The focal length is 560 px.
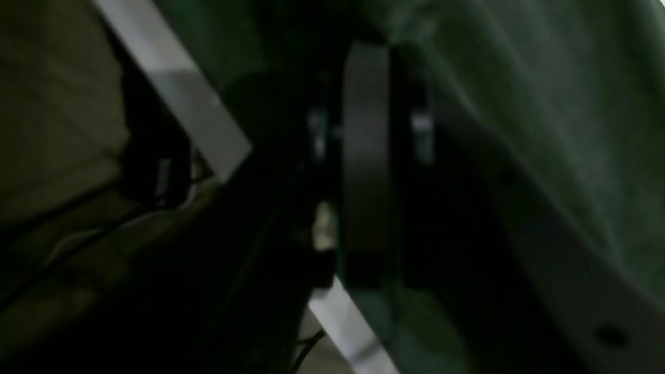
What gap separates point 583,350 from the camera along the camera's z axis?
0.054 meters

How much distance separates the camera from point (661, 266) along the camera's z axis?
0.602 ft

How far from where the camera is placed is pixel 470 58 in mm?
163

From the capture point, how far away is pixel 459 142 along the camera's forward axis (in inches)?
3.43

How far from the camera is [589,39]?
172 mm

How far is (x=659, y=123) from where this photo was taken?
0.579ft

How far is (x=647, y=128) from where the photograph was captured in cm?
17.7

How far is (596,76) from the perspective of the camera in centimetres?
17.4

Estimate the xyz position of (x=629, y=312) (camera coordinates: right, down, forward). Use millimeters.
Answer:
(32, 13, 59)

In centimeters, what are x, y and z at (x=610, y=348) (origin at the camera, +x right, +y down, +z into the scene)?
(2.8, 1.6, 5.5)

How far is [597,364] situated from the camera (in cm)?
5.3
